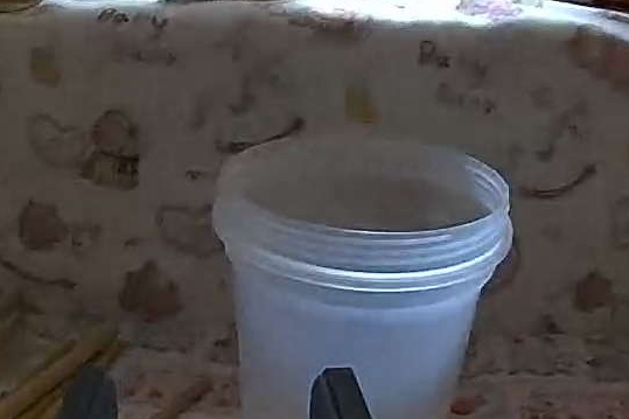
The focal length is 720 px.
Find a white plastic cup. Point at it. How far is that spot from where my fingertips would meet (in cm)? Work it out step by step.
Where the fingertips would meet: pixel (220, 399), depth ≈ 12.9 cm
White plastic cup: pixel (365, 250), depth ≈ 19.1 cm
Forward = object depth - fingertip depth = 19.1 - 12.9 = 6.2 cm
Right of the fingertips ≈ 4.0 cm
Down from the fingertips ≈ -2.4 cm
Straight-line distance = √(forward² + right² + down²) = √(6.2² + 4.0² + (-2.4)²) = 7.8 cm
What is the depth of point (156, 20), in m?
0.285
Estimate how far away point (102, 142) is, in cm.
30.3
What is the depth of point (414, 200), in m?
0.254
